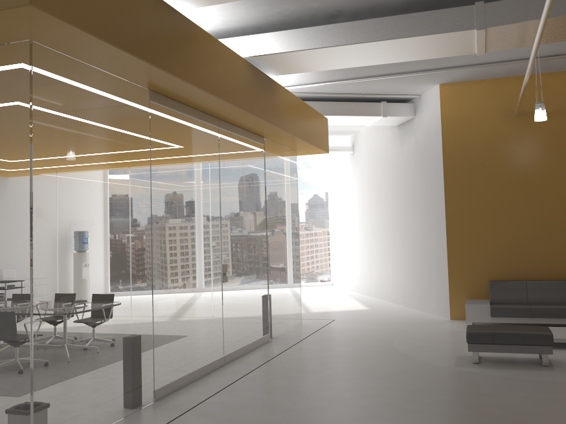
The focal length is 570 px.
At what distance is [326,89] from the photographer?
11.2 m

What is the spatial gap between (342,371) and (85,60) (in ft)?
15.0

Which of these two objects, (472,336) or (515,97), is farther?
(515,97)

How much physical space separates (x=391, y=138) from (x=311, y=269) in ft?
21.3

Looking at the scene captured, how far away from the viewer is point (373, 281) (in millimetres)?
14880

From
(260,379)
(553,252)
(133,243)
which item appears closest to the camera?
(133,243)

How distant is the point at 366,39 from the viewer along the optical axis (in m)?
7.03

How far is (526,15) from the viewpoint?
6.44 meters

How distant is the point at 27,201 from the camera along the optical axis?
4473 millimetres

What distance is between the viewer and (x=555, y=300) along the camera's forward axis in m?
9.77

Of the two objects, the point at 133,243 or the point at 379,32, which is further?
the point at 379,32

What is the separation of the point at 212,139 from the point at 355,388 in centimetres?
360

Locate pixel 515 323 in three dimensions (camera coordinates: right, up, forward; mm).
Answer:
(4120, -1975, 10178)

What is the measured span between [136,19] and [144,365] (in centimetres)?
335

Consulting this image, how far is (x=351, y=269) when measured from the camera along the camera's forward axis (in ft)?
55.0

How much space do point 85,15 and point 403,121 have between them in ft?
30.2

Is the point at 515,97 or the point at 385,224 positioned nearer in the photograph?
the point at 515,97

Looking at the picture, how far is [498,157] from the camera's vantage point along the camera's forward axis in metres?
10.6

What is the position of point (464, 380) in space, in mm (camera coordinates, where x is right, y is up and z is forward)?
(2037, -1887, 6451)

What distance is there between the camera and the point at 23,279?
14.6 ft

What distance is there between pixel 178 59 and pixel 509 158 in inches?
280

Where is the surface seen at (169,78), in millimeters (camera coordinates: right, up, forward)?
(-1133, 1337, 5714)

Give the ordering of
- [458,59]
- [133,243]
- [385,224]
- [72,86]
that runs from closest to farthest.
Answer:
[72,86]
[133,243]
[458,59]
[385,224]
